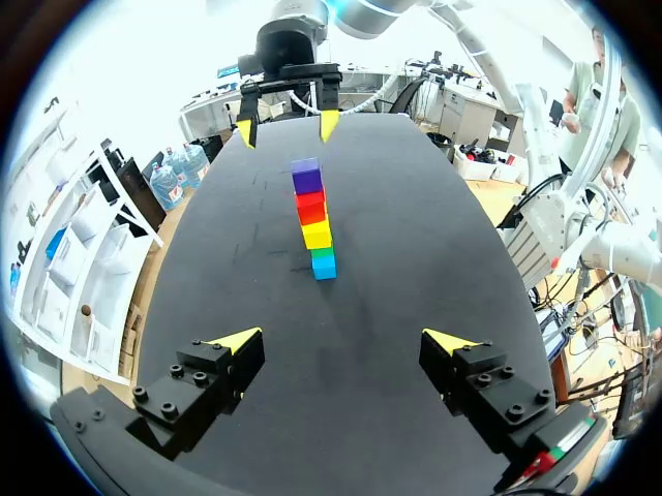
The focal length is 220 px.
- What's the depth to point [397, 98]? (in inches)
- 41.1 in
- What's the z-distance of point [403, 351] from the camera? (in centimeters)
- 24.6 cm
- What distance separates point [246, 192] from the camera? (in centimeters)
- 44.3 cm
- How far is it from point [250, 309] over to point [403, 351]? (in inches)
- 8.5 in
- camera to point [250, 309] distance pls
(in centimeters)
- 28.5 cm
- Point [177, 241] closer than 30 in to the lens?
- Yes
